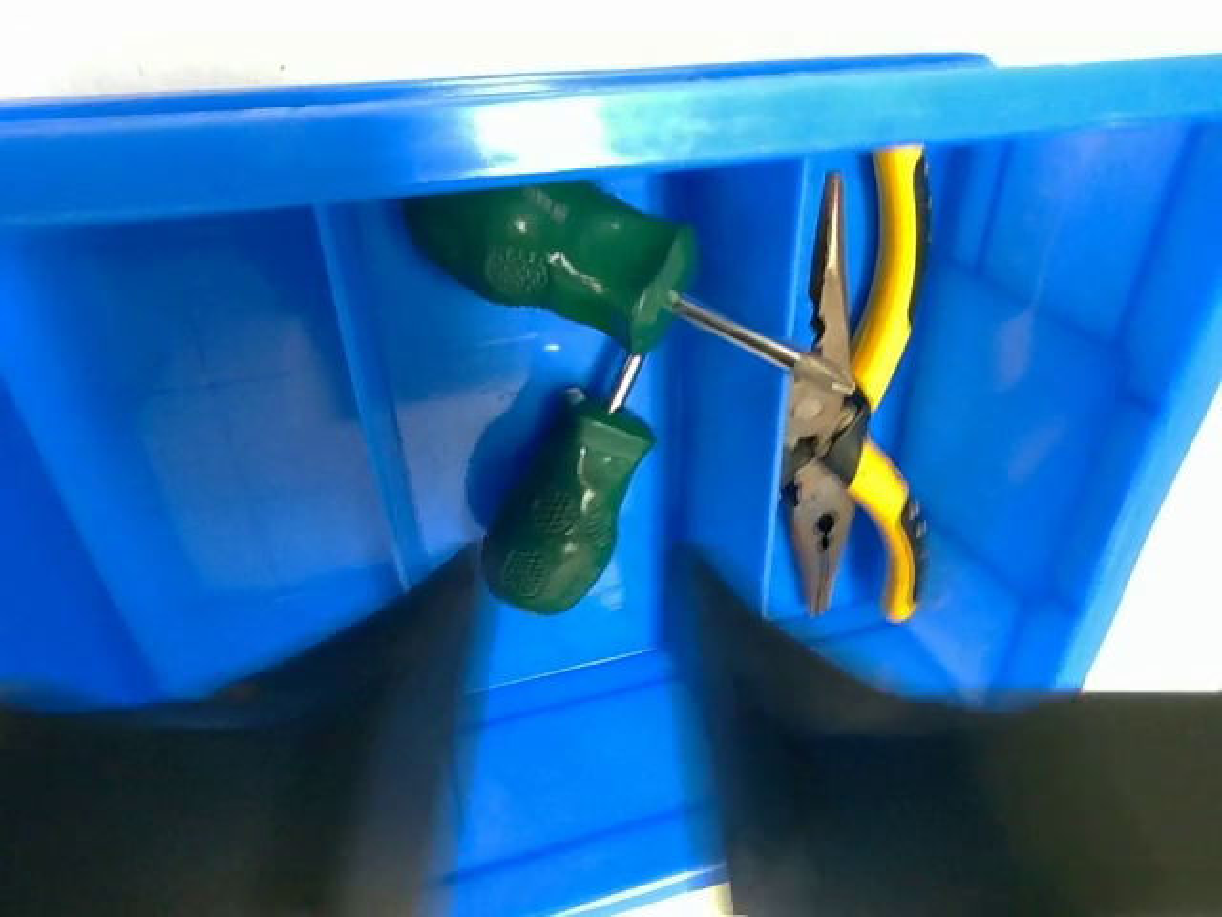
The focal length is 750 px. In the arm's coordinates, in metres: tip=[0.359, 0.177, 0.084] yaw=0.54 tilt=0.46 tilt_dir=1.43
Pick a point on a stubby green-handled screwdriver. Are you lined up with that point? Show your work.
Stubby green-handled screwdriver: at (548, 543)
Spot straight below the gripper: (518, 413)
Gap right in the image ≈ 0.001 m
Gap up in the image ≈ -0.024 m
Image right, in the arm's axes = (cos(yaw), sin(yaw)) = (cos(0.54), sin(0.54)) = (0.858, 0.514)
Image up, in the arm's axes = (-sin(yaw), cos(yaw)) = (-0.514, 0.858)
Move = gap right × image right + gap up × image up = 0.001 × (0.858, 0.514) + (-0.024) × (-0.514, 0.858) = (0.013, -0.020) m
Target = tip + move = (0.359, 0.177) + (0.013, -0.020) = (0.372, 0.157) m
Distance to move = √(0.013² + (-0.020)²) = 0.024 m
Lined up (within 0.02 m)? 0.024 ≥ 0.02, so no
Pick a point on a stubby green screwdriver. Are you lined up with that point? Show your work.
Stubby green screwdriver: at (566, 249)
Spot straight below the gripper: (518, 413)
Gap right in the image ≈ 0.006 m
Gap up in the image ≈ 0.051 m
Image right, in the arm's axes = (cos(yaw), sin(yaw)) = (cos(0.54), sin(0.54)) = (0.858, 0.514)
Image up, in the arm's axes = (-sin(yaw), cos(yaw)) = (-0.514, 0.858)
Move = gap right × image right + gap up × image up = 0.006 × (0.858, 0.514) + 0.051 × (-0.514, 0.858) = (-0.021, 0.047) m
Target = tip + move = (0.359, 0.177) + (-0.021, 0.047) = (0.338, 0.224) m
Distance to move = √((-0.021)² + 0.047²) = 0.051 m
Lined up (within 0.02 m)? 0.051 ≥ 0.02, so no
